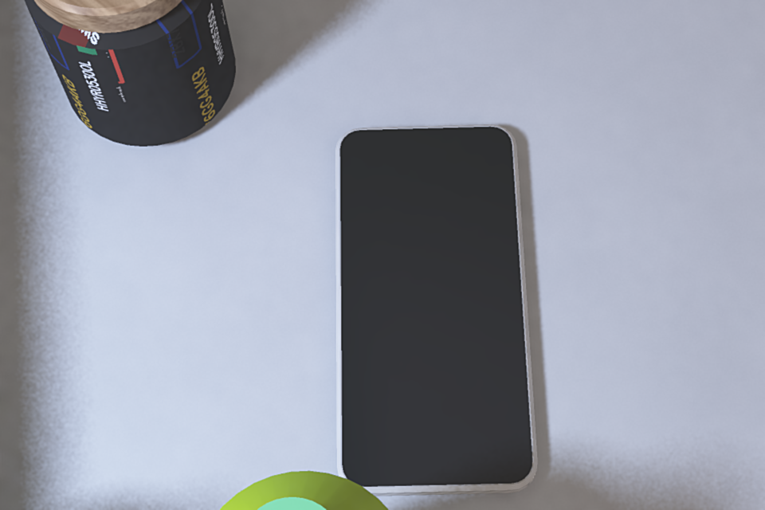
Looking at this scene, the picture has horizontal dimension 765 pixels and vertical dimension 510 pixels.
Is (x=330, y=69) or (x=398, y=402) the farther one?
(x=330, y=69)

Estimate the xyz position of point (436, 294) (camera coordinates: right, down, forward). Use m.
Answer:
(0.022, 0.016, 0.553)

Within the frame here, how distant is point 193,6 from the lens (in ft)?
1.717

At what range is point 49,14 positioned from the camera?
51.4 centimetres

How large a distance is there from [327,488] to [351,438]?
108 millimetres

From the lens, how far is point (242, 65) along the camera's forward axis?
60.9cm

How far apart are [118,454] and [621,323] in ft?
0.679

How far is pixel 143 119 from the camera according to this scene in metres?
0.565

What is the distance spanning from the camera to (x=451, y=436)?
1.734 feet

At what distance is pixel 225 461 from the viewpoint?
53.5cm

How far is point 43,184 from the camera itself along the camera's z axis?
1.924 feet

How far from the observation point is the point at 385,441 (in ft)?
1.733

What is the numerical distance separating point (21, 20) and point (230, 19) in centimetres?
9.5

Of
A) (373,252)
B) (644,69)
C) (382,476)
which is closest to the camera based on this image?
(382,476)

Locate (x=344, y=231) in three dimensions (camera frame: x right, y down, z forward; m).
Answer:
(-0.016, -0.010, 0.565)

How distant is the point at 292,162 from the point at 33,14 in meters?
0.126

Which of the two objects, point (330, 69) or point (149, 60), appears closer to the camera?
point (149, 60)
